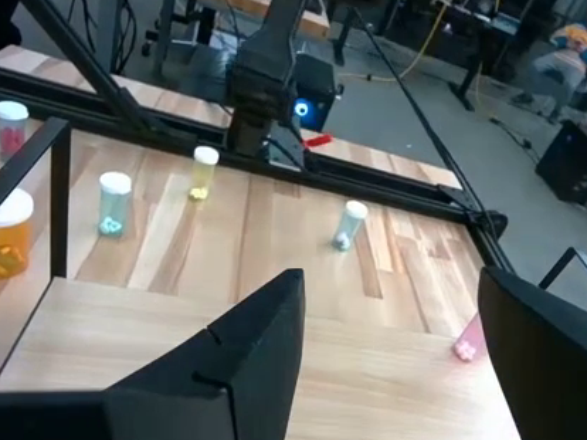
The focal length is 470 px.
In a straight line, is the orange medicine bottle located at 0,243 more than 60 cm from where the gripper's fingertips are? True or false?
false
Horizontally, is the white cap located at 13,212 to the left or right of the gripper in the frame?
left
